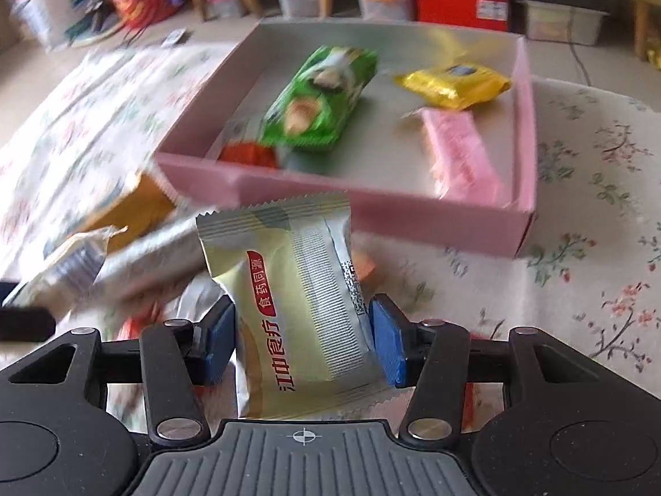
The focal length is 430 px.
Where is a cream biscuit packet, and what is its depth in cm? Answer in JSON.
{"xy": [281, 261], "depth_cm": 14.2}
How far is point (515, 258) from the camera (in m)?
0.23
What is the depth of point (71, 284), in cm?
17.3
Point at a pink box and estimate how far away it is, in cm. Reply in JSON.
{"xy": [379, 163], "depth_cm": 30.4}
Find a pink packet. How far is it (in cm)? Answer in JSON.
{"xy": [462, 171], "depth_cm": 25.0}
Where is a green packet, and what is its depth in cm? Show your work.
Location: (309, 114)
Opposite edges: (290, 82), (349, 115)
Apparent span = √((349 - 290)² + (115 - 82)²) = 68 px
Actual span ≈ 5.0 cm
Distance = focal length × actual span / apparent span = 430 × 5.0 / 68 = 31.6 cm
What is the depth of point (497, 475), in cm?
4.4
